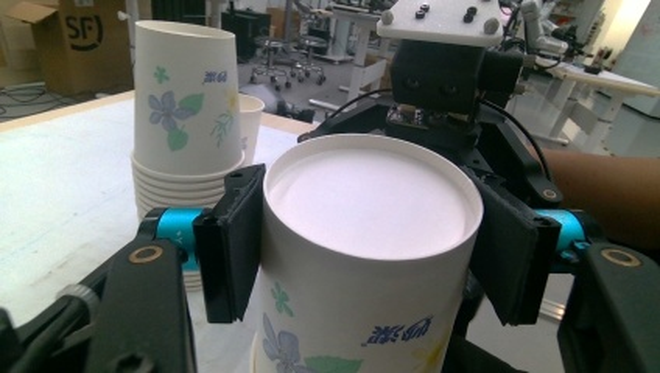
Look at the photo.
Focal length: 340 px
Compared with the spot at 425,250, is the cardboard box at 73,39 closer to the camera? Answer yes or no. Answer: no
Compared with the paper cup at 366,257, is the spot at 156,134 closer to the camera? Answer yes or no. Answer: no
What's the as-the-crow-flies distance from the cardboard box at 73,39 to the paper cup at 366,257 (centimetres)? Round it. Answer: approximately 262 cm
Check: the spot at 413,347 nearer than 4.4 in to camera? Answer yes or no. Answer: yes
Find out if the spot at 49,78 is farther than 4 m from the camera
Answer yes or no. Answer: no
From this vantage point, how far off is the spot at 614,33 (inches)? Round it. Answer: approximately 135 in
